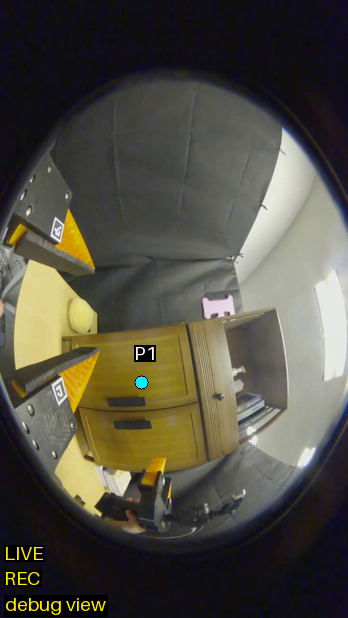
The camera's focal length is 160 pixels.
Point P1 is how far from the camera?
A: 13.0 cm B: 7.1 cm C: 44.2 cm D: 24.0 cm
C
